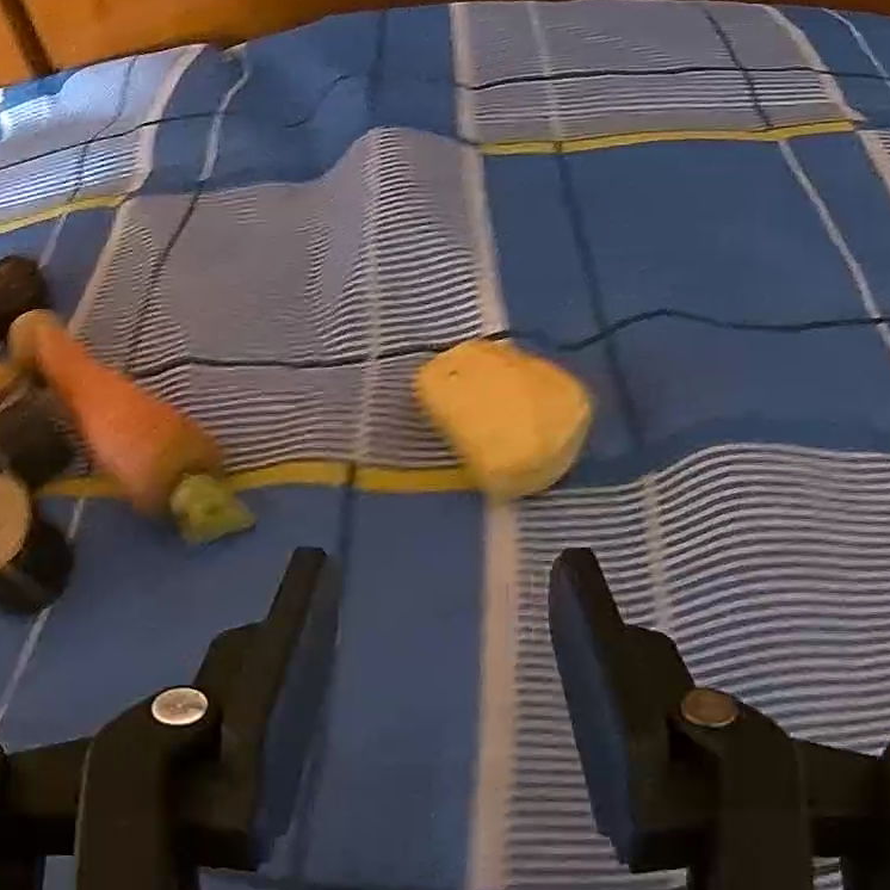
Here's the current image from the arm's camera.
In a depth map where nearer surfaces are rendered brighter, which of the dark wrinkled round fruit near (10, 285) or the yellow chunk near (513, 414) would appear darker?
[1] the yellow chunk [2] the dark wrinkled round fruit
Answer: 2
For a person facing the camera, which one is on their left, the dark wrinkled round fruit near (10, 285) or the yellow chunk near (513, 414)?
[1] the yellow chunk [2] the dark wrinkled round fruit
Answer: 1
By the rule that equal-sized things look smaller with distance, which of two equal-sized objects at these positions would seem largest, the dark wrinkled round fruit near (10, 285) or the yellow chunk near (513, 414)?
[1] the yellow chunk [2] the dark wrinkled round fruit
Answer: 1
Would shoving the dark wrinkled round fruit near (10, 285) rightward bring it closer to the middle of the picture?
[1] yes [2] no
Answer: 1
